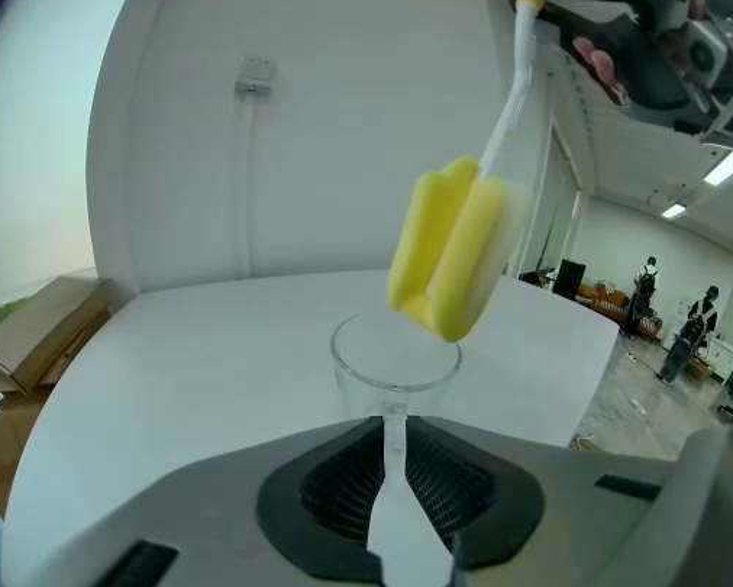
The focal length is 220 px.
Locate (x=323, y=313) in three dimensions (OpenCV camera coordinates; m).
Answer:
(-0.072, 0.033, 0.363)

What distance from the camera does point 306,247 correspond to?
58.8 centimetres

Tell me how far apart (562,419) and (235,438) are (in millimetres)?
319

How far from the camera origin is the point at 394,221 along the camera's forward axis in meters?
0.703

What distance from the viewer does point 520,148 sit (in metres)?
1.039

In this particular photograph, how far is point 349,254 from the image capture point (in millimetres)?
662

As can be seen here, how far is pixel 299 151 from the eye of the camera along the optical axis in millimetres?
489

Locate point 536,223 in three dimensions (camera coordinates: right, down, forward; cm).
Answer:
(187.6, -81.9, 199.6)

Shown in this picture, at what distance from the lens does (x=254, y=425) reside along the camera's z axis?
159 millimetres

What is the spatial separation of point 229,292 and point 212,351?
21.4 cm

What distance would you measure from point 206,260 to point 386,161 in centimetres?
55.7

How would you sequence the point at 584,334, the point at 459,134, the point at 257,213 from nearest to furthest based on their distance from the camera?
the point at 584,334 → the point at 257,213 → the point at 459,134

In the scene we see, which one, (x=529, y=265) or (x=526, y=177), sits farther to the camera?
(x=529, y=265)

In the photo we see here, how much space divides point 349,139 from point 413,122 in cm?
24.6

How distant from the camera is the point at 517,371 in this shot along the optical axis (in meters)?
0.236

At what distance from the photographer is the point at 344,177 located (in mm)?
570

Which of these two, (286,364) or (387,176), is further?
(387,176)

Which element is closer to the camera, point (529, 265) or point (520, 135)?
point (520, 135)

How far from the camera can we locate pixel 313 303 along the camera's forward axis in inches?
15.68

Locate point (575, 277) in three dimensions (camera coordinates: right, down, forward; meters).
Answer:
(2.890, -0.281, 2.282)

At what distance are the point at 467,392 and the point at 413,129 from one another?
760mm

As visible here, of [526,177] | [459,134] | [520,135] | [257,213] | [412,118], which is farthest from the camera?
[526,177]

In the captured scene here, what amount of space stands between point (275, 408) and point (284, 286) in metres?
0.335
